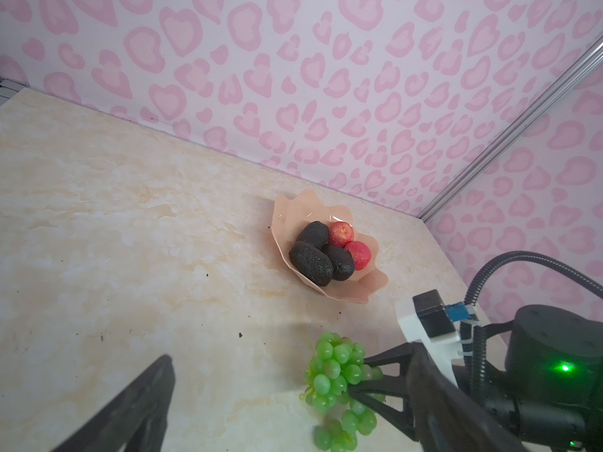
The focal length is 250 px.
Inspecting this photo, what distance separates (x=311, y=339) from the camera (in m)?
0.401

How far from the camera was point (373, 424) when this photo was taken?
11.83 inches

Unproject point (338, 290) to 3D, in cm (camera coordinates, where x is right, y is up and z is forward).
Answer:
(6.6, -11.0, 46.7)

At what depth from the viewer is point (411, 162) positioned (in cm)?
80.7

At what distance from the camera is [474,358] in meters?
0.236

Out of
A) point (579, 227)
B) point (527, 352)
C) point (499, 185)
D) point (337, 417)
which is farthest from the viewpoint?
point (499, 185)

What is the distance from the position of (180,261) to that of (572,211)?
91.2 centimetres

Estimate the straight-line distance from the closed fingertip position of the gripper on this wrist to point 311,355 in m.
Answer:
0.318

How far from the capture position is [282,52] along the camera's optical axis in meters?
0.527

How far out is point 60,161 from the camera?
37.8 cm

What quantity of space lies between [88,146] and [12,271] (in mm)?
241

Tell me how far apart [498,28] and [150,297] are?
85.4 centimetres

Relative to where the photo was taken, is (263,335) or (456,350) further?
(263,335)

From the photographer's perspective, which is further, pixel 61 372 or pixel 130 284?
pixel 130 284

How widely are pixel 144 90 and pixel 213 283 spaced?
1.375ft

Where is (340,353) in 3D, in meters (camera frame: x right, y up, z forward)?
(0.047, -0.144, 0.308)

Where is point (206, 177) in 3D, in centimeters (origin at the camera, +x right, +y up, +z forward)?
(-20.0, 9.5, 52.1)

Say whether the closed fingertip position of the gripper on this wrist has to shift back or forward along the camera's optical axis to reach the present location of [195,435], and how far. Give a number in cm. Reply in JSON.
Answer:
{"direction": "forward", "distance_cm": 16.4}

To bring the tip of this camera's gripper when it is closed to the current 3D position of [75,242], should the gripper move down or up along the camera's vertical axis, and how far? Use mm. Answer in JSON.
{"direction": "up", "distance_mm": 31}

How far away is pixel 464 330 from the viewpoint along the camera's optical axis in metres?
0.247

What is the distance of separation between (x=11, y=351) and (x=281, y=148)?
58.6cm

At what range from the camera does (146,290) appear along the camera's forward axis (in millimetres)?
322

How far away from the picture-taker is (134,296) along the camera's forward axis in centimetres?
31.1

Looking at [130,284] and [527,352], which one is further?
[130,284]

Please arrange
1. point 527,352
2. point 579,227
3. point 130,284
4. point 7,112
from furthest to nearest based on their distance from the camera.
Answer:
1. point 579,227
2. point 7,112
3. point 130,284
4. point 527,352

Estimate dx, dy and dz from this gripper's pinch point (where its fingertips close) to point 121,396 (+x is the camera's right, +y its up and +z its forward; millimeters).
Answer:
(-46, 5, -24)

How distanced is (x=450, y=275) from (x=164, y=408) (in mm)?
851
